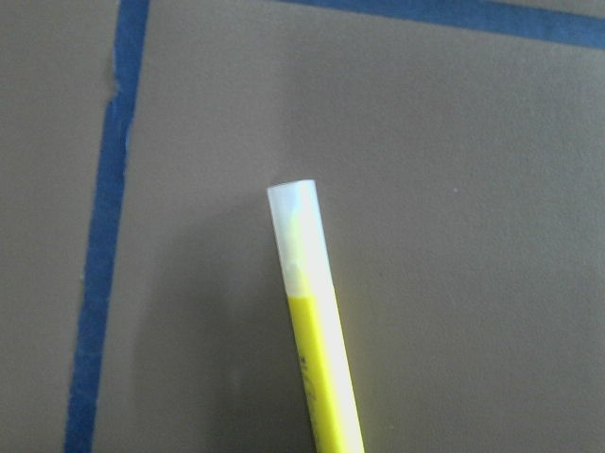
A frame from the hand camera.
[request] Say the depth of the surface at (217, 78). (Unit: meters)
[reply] 0.148m
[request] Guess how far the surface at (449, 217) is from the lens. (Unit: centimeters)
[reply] 14.9cm
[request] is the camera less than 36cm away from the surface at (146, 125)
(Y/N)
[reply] Y
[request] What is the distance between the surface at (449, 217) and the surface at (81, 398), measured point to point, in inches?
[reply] 5.6in
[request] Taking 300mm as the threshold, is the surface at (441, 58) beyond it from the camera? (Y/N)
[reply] N
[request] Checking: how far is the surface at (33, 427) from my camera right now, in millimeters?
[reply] 153mm
